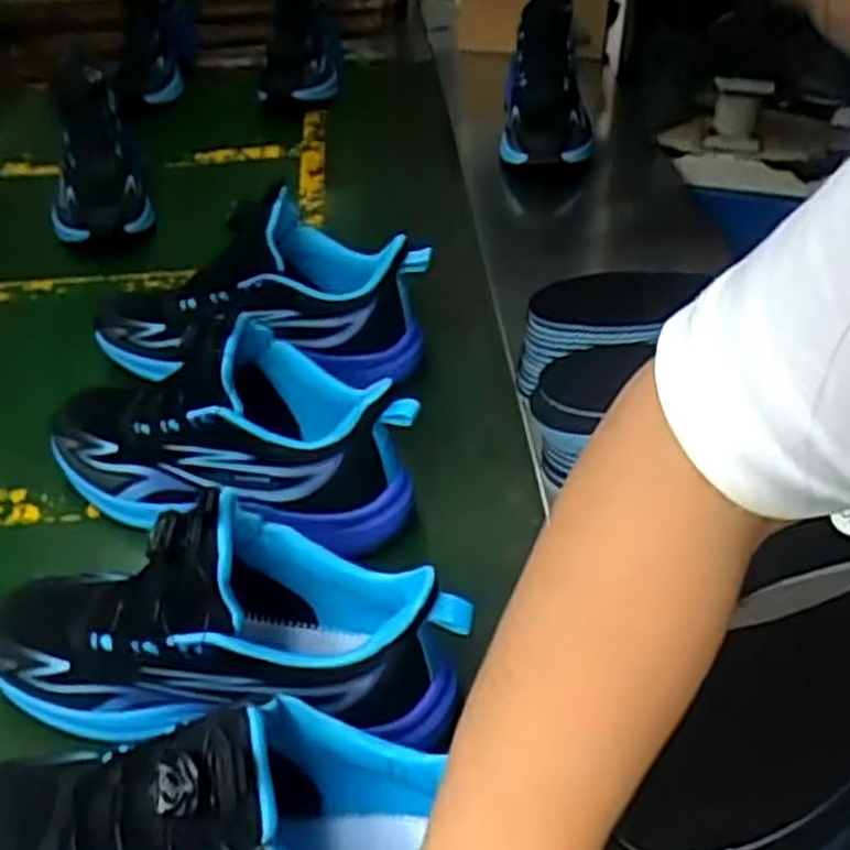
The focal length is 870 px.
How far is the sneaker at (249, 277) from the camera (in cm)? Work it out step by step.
Edges: (94, 327), (424, 338)
Real size across the line of sight ≈ 26.9 cm
Apparent size = √((424 − 94)² + (338 − 327)²) = 330 px
Distance = focal length × real size ÷ apparent size = 870 × 26.9 ÷ 330 = 70.9 cm
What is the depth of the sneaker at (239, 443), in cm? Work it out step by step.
Edges: (51, 427), (411, 476)
Real size across the line of sight ≈ 25.1 cm
Apparent size = √((411 − 51)² + (476 − 427)²) = 363 px
Distance = focal length × real size ÷ apparent size = 870 × 25.1 ÷ 363 = 60.2 cm
